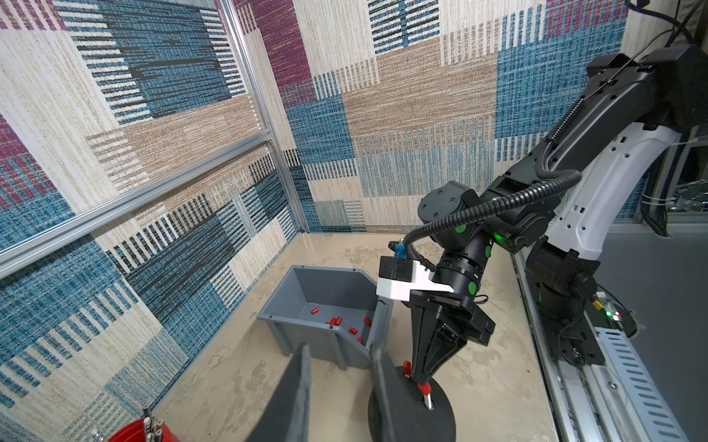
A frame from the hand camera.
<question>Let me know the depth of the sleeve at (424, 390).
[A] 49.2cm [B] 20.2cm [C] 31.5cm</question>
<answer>C</answer>
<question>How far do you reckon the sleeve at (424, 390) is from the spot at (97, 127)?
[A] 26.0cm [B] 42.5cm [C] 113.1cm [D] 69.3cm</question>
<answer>D</answer>
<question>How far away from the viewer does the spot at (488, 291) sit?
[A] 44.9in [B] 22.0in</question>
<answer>B</answer>
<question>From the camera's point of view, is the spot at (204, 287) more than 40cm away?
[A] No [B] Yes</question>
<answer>B</answer>
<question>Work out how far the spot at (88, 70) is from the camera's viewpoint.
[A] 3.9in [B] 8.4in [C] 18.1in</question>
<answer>C</answer>
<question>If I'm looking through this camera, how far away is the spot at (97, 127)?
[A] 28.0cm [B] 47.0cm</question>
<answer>B</answer>
